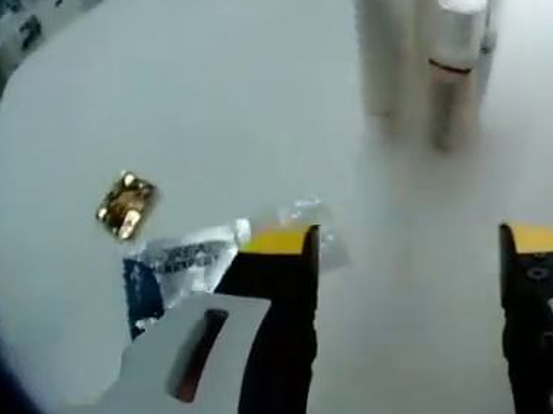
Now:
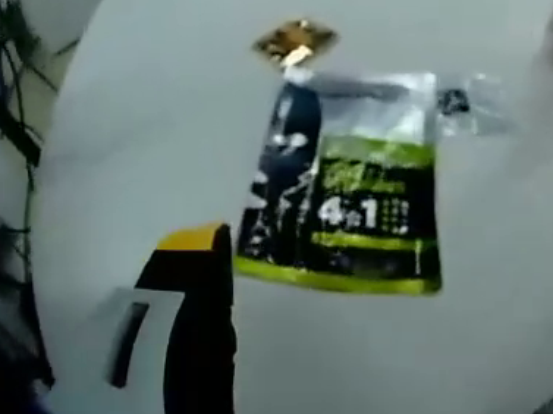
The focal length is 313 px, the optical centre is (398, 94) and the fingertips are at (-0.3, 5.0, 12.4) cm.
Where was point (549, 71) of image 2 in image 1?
[382, 159]
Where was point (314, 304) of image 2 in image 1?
out of view
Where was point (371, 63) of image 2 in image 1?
[194, 216]
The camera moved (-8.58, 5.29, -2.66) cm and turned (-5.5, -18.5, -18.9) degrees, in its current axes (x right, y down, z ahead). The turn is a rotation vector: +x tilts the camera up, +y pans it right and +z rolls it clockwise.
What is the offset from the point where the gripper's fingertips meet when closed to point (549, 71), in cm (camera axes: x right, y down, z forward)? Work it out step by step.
Same point in image 1: (382, 159)
Lens distortion: too large to triangulate
Depth ≈ 26.2 cm
Right of the camera ≈ 13.8 cm
Down from the camera ≈ -2.1 cm
Offset = (right, down, depth) - fingertips = (13.8, -2.1, 26.2) - (-0.3, 5.0, 12.4) = (14.1, -7.1, 13.8) cm
Is that point where the fingertips would close? no
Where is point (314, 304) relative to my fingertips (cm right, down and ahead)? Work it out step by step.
Same point in image 1: out of view, so can't triangulate
Depth ≈ 13.2 cm
Right of the camera ≈ -4.4 cm
Down from the camera ≈ 11.0 cm
Offset = (right, down, depth) - fingertips = (-4.4, 11.0, 13.2) - (-0.3, 5.0, 12.4) = (-4.1, 6.0, 0.8) cm
Is that point where the fingertips would close? no
